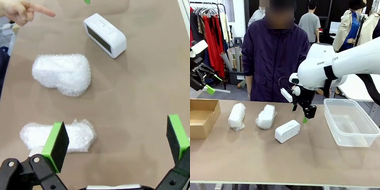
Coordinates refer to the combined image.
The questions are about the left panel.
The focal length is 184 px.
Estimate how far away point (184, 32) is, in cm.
54.3
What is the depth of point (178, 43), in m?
0.527
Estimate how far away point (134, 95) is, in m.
0.468
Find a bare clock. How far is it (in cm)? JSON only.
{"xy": [104, 35], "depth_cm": 47.4}
